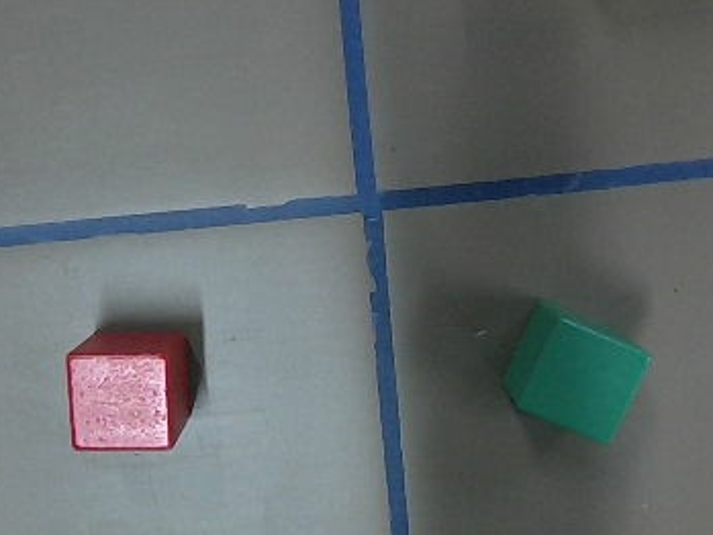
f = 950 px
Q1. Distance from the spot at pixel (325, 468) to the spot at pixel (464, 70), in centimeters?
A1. 22.1 cm

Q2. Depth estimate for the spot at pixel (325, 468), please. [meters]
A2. 0.509 m

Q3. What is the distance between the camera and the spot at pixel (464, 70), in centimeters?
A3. 47.9 cm

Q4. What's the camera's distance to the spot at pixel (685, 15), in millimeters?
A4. 477 mm

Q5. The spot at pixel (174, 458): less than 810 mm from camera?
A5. yes

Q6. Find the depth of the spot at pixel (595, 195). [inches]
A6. 19.3 in

